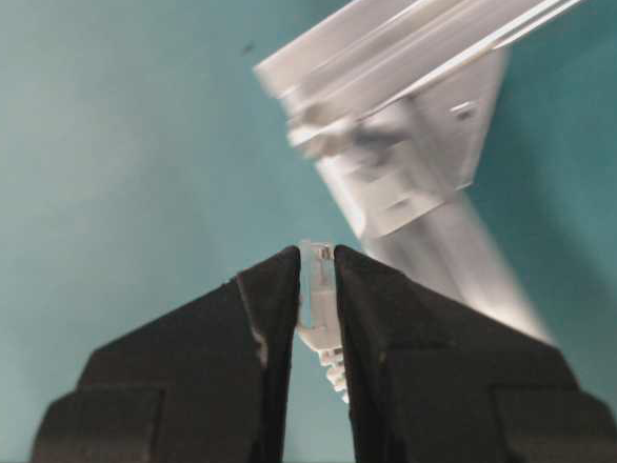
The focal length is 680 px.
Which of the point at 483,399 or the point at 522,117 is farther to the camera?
the point at 522,117

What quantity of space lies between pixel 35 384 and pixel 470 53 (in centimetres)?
19.4

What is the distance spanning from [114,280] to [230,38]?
94 mm

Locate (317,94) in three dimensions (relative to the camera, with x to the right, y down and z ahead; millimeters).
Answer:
(3, -39, 194)

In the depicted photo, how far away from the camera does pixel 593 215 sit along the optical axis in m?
0.206

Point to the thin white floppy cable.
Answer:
[318,297]

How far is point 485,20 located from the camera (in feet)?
0.600

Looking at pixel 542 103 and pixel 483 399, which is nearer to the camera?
pixel 483 399

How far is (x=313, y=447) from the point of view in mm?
232

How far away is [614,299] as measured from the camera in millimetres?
206

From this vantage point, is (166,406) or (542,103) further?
(542,103)

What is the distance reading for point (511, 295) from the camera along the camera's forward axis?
0.188 m

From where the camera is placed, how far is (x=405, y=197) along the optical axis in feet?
0.616

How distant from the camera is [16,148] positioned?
0.822 ft

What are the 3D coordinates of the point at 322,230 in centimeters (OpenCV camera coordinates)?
(0.5, 0.0, 22.5)

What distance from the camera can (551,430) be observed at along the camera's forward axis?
0.070m

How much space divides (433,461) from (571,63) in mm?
169

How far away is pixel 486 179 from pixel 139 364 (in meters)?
0.155
